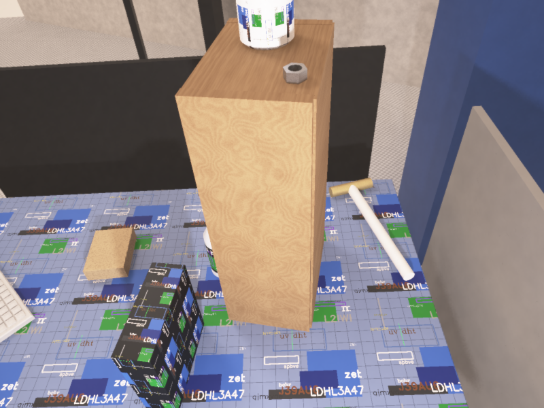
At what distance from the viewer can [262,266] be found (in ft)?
2.231

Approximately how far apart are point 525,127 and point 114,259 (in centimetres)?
141.4

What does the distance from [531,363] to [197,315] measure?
2.068ft

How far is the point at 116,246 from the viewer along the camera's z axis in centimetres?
93.6

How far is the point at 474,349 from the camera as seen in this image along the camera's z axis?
1.013 meters

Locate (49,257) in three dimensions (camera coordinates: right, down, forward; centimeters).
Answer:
(-52.0, 12.5, 96.9)

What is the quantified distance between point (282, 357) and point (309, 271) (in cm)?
20.4

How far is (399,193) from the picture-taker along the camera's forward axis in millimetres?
2210

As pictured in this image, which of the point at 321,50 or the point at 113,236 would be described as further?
the point at 113,236

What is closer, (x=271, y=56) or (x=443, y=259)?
(x=271, y=56)

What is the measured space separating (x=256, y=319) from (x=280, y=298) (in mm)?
100

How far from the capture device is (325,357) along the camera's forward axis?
75.9 centimetres

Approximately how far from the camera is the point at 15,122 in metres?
1.287

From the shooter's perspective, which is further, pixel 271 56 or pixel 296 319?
pixel 296 319

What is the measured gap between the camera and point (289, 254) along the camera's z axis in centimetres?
64.5

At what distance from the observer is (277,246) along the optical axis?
25.07 inches

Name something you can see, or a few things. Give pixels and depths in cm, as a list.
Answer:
- box (160, 337): 60.5 cm
- hammer (373, 222): 95.9 cm
- nut (295, 73): 47.7 cm

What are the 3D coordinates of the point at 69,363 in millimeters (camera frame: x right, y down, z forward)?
(-380, 299, 778)
